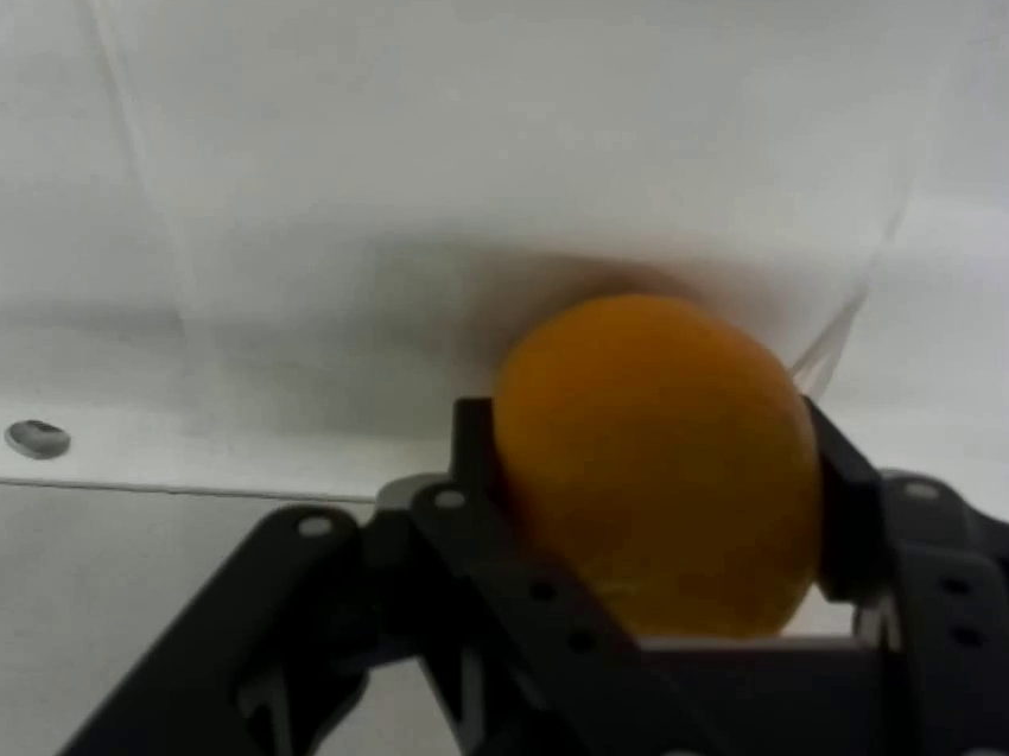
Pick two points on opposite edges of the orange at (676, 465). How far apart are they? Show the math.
Real size ≈ 4.9 cm
Endpoints: (503, 465), (818, 465)
Size in pixels = 818 - 503 = 315 px
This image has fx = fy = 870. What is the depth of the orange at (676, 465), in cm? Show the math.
Depth = focal length × real size / size in pixels = 870 × 4.9 / 315 = 13.5 cm
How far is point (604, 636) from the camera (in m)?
0.089
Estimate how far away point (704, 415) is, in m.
0.137
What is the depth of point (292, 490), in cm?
20.1
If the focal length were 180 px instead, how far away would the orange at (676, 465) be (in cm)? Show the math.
Depth = focal length × real size / size in pixels = 180 × 4.9 / 315 = 2.8 cm
